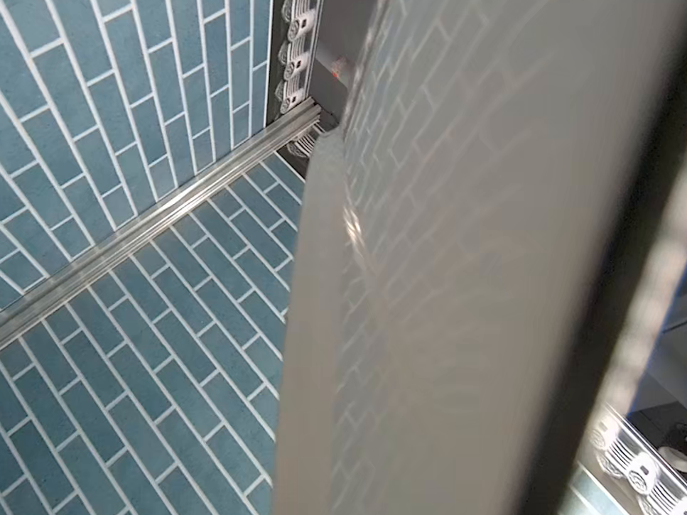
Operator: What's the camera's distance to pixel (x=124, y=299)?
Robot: I'd say 73.2 cm.
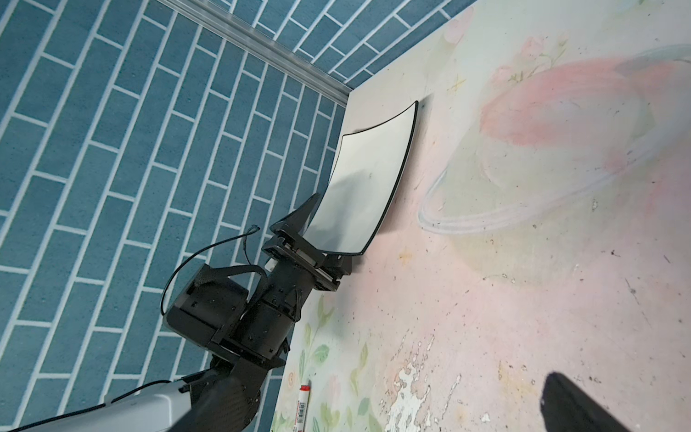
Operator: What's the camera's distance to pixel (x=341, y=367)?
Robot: I'd say 44.7 cm.
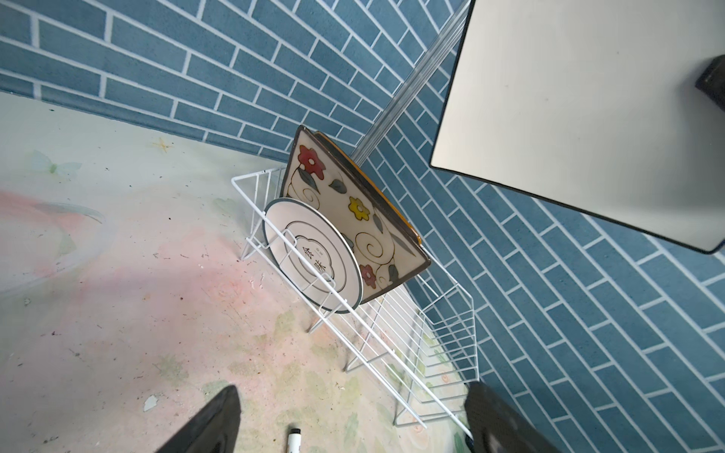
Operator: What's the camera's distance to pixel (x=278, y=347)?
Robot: I'd say 35.2 cm.
